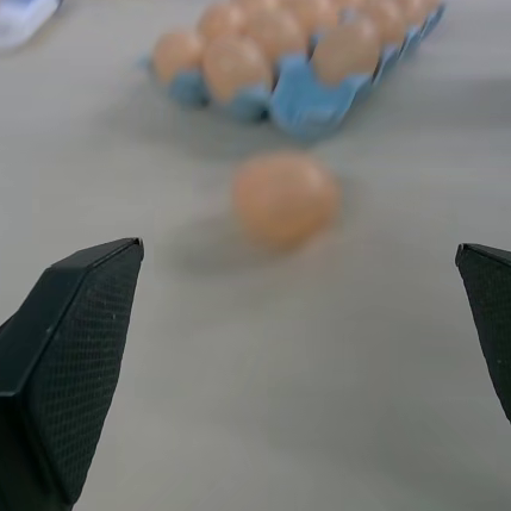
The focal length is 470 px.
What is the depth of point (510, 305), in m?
0.082
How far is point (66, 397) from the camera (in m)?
0.065
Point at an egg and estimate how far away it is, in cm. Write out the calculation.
Pixel: (235, 64)
Endpoints: (204, 77), (265, 56)
Apparent span = sqrt((265 - 204)^2 + (77 - 56)^2) = 65 px
Real span: about 3.9 cm
Distance = focal length * real span / apparent span = 470 * 3.9 / 65 = 28.2 cm
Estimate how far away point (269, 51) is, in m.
0.275
